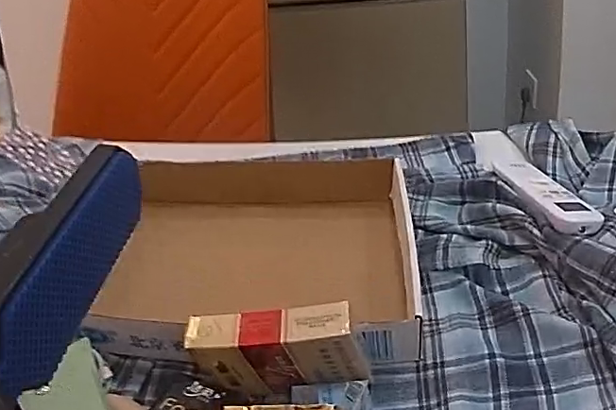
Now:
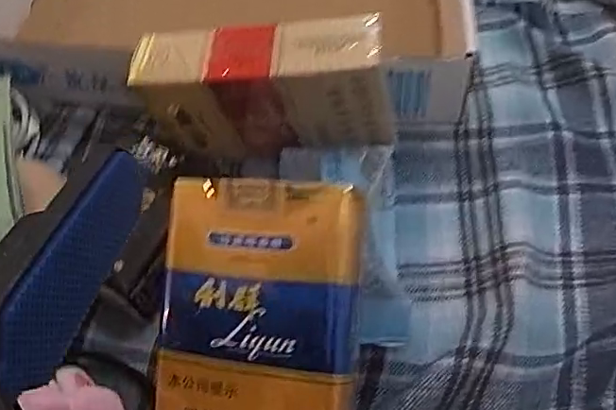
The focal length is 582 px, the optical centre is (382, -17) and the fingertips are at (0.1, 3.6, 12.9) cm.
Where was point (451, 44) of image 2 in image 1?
[410, 306]
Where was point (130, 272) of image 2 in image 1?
out of view
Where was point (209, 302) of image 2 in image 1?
out of view
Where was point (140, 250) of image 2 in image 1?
out of view
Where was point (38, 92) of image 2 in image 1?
[107, 348]
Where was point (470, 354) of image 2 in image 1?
out of view
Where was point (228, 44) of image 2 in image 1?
[250, 322]
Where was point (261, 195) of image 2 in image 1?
out of view
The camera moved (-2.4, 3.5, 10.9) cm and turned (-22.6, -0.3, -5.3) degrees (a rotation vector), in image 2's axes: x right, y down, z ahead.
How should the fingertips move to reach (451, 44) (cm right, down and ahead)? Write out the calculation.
Same point in image 1: (410, 306)
Lens distortion: significant, but it mostly cancels in the depth
Without the rotation = (410, 306) rotated by (22.6, 0.3, 5.3) degrees = (393, 50)
Parallax in x = 393 - 451 = -58 px
Pixels from centre = 393 - 382 = 11 px
Depth = (focal length · move right - pixels from centre · move ahead) / parallax = (582 · (-2.4) - 11 · 10.9) / (-58) = (-1396.8 - 119.9) / (-58) = -1516.7 / (-58) = 26.2 cm
Right of the camera = (x - centre x) · depth / focal length = (451 - 382) · 26.2 / 582 = 3.1 cm
Down from the camera = (y - centre y) · depth / focal length = (44 - (-17)) · 26.2 / 582 = 2.7 cm
Offset = (right, down, depth) - fingertips = (3.1, 2.7, 26.2) - (0.1, 3.6, 12.9) = (3.0, -0.9, 13.3) cm
Between the fingers? no
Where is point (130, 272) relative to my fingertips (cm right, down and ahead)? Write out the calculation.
Same point in image 1: out of view, so can't triangulate
Estimated depth ≈ 15.7 cm
Right of the camera ≈ -8.1 cm
Down from the camera ≈ 9.3 cm
Offset = (right, down, depth) - fingertips = (-8.1, 9.3, 15.7) - (0.1, 3.6, 12.9) = (-8.2, 5.7, 2.8) cm
Between the fingers? no
